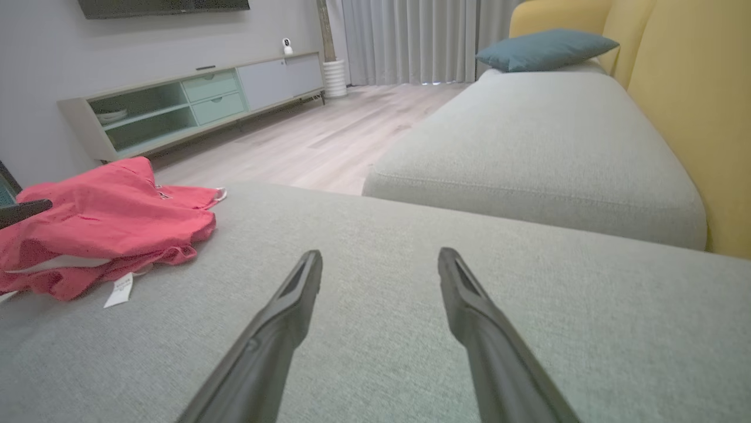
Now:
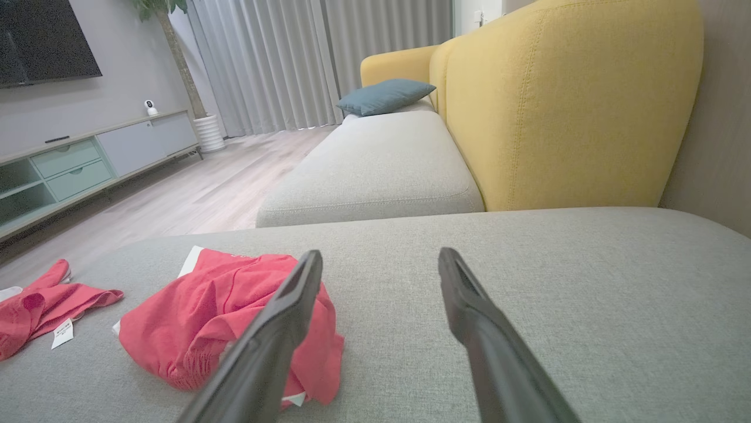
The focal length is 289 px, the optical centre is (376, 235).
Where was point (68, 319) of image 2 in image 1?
[130, 273]
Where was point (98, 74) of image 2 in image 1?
[247, 7]
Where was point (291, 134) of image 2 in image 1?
[414, 89]
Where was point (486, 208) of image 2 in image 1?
[710, 240]
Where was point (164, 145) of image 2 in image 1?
[293, 86]
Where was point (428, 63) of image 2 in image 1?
[606, 13]
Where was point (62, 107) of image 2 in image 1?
[213, 37]
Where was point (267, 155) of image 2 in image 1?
[385, 108]
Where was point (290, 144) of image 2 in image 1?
[410, 99]
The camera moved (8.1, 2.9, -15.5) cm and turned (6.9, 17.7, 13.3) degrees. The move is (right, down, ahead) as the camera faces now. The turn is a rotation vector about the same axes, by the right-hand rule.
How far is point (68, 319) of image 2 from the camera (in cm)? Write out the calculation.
In image 1: (130, 273)
Lens distortion: too large to triangulate
Depth by eye ≈ 34.9 cm
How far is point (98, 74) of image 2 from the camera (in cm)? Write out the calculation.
In image 1: (247, 7)
Lens distortion: too large to triangulate
Depth by eye ≈ 219.6 cm
